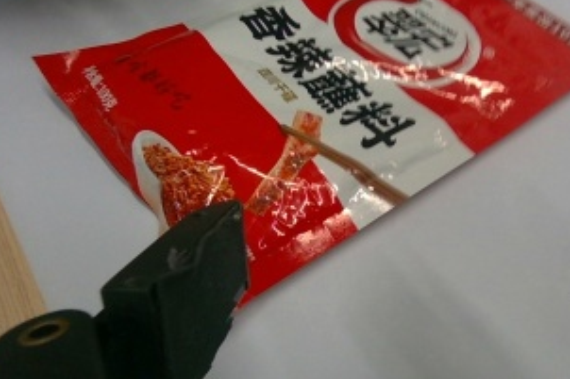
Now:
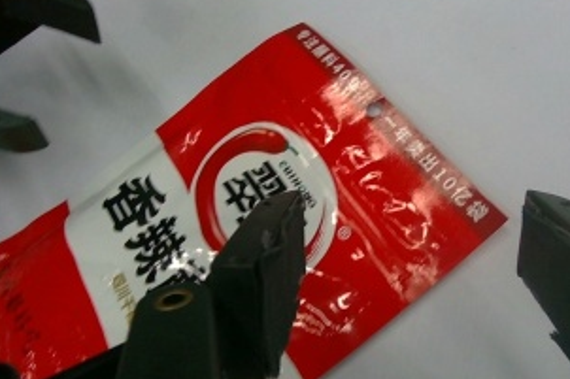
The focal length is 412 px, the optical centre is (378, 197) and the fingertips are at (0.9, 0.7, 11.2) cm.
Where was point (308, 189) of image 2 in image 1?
[448, 26]
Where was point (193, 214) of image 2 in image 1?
[334, 36]
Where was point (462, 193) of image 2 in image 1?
out of view
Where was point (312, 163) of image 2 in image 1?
[446, 11]
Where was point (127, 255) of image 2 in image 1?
[269, 57]
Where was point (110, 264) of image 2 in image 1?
[253, 61]
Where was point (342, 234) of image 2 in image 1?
[487, 54]
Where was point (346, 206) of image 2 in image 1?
[485, 37]
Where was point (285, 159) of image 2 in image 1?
[421, 7]
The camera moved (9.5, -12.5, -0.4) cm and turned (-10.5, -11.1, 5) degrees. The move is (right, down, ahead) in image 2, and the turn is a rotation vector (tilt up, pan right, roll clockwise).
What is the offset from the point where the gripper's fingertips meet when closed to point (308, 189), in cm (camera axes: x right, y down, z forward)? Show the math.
Same point in image 1: (448, 26)
Lens distortion: small
Corrected for the turn = (448, 26) rotated by (10.5, 11.1, -5) degrees = (525, -94)
Parallax in y = -94 - 189 = -283 px
Pixels from centre = -94 - 197 = -291 px
Depth = (focal length * move down - pixels from centre * move ahead) / parallax = (412 * (-12.5) - (-291) * (-0.4)) / (-283) = (-5150 - 116.4) / (-283) = -5266.4 / (-283) = 18.6 cm
Right of the camera = (x - centre x) * depth / focal length = (308 - 378) * 18.6 / 412 = -3.2 cm
Down from the camera = (y - centre y) * depth / focal length = (189 - 197) * 18.6 / 412 = -0.4 cm
From the fingertips = (right, down, depth) - fingertips = (-3.2, -0.4, 18.6) - (0.9, 0.7, 11.2) = (-4.1, -1.1, 7.4) cm
Would the fingertips close on that exact spot? no
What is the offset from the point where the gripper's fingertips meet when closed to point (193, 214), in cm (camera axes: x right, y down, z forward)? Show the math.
Same point in image 1: (334, 36)
Lens distortion: small
Corrected for the turn = (334, 36) rotated by (10.5, 11.1, -5) degrees = (395, -56)
Parallax in y = -56 - 214 = -270 px
Pixels from centre = -56 - 197 = -253 px
Depth = (focal length * move down - pixels from centre * move ahead) / parallax = (412 * (-12.5) - (-253) * (-0.4)) / (-270) = (-5150 - 101.2) / (-270) = -5251.2 / (-270) = 19.4 cm
Right of the camera = (x - centre x) * depth / focal length = (193 - 378) * 19.4 / 412 = -8.7 cm
Down from the camera = (y - centre y) * depth / focal length = (214 - 197) * 19.4 / 412 = 0.8 cm
From the fingertips = (right, down, depth) - fingertips = (-8.7, 0.8, 19.4) - (0.9, 0.7, 11.2) = (-9.6, 0.1, 8.2) cm
Would the fingertips close on that exact spot? no
